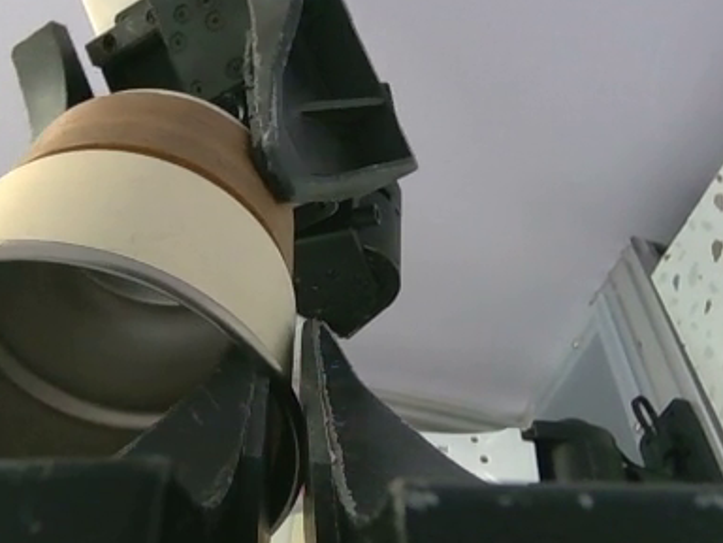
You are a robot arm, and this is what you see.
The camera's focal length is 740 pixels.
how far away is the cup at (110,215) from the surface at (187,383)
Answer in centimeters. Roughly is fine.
They're about 6 cm apart.
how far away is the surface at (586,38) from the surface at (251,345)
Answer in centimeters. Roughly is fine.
They're about 61 cm apart.
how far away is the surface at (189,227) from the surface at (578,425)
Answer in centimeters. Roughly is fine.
They're about 50 cm apart.
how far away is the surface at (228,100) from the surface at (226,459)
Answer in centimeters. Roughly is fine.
They're about 18 cm apart.
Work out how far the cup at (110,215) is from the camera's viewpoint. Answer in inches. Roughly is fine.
The depth is 4 in.
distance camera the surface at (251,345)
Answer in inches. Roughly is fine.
5 in, roughly.
